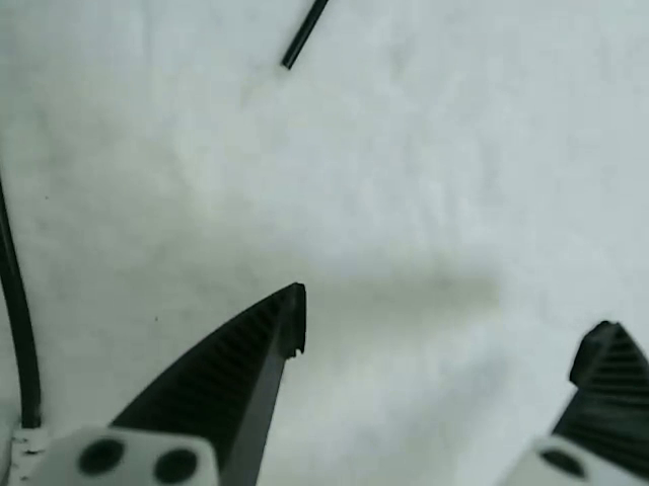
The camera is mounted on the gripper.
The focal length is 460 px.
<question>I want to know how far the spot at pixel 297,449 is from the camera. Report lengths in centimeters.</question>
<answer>14.5 cm</answer>
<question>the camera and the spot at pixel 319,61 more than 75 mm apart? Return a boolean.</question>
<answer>True</answer>
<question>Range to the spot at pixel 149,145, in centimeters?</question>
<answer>14.2 cm</answer>
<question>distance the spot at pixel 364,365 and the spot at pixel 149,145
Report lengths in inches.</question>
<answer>3.7 in</answer>
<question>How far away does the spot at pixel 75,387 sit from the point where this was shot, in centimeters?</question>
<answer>14.5 cm</answer>
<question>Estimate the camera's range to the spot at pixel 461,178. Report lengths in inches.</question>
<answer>5.5 in</answer>
